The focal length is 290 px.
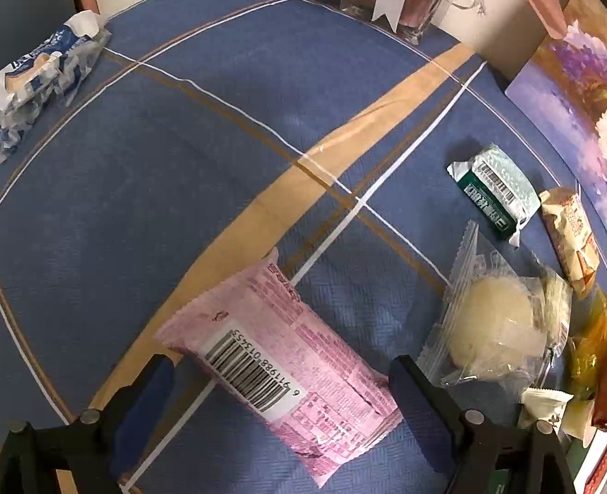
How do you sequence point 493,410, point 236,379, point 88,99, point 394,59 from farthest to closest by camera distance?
point 394,59
point 88,99
point 493,410
point 236,379

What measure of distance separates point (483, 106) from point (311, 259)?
0.26 metres

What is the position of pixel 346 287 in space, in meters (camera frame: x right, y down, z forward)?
(0.022, 0.021, 0.145)

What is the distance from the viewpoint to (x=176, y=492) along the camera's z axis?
9.5 cm

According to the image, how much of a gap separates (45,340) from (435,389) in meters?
0.20

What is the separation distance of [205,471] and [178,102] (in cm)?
23.5

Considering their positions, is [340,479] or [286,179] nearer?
[340,479]

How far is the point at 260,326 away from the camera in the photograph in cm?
10.1

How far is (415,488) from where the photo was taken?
0.364ft

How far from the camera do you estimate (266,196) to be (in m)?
0.16

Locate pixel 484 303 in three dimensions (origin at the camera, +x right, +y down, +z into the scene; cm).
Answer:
(9.0, 2.5, 11.8)

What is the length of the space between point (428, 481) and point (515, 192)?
0.640 ft

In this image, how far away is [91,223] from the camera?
0.14 metres

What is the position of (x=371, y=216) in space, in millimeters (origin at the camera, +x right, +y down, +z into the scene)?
(39, -18, 161)

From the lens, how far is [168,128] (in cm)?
16.5

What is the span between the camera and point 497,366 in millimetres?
113

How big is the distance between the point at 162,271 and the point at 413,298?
5.41 inches

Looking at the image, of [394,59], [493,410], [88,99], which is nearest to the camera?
[493,410]

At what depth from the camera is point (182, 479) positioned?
0.323 ft

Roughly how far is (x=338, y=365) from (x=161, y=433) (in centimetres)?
9.7

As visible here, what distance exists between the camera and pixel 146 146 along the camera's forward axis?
15.8cm

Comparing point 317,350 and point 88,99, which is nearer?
point 317,350
